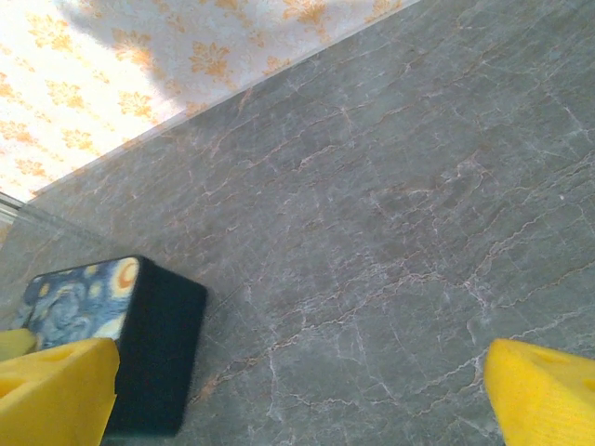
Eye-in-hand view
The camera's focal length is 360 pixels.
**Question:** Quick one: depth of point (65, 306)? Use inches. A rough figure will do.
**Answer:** 12 in

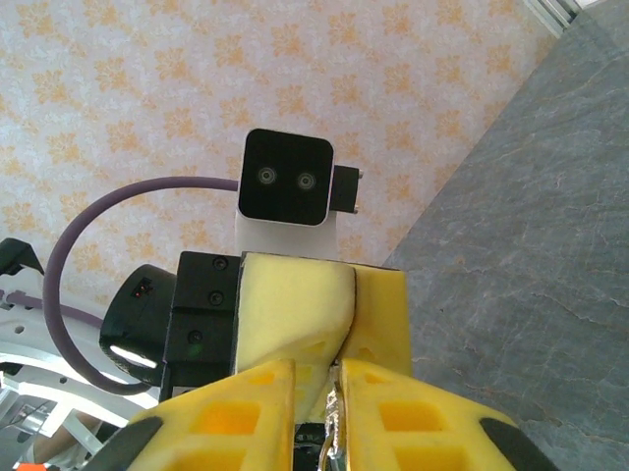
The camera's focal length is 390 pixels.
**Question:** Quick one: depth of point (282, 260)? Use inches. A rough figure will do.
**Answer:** 4 in

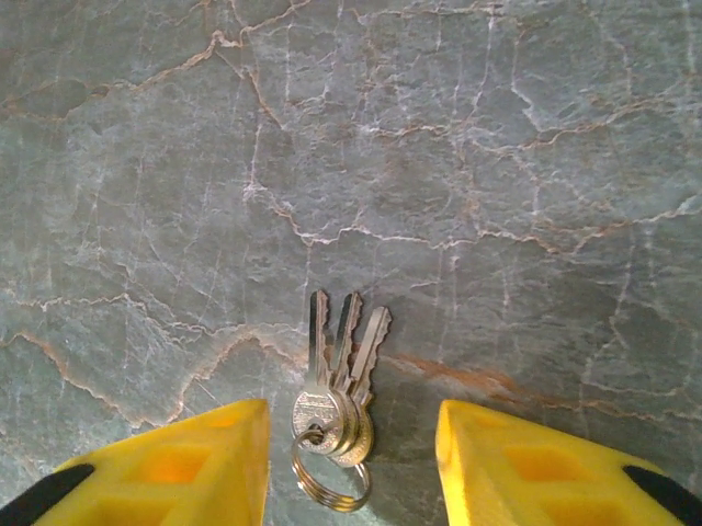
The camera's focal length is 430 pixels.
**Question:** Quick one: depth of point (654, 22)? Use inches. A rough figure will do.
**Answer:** 3 in

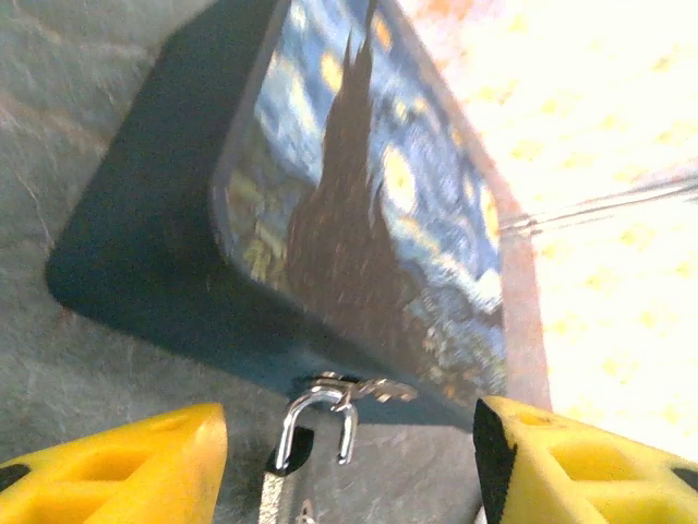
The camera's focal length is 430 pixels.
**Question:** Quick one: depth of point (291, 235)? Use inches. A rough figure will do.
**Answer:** 4 in

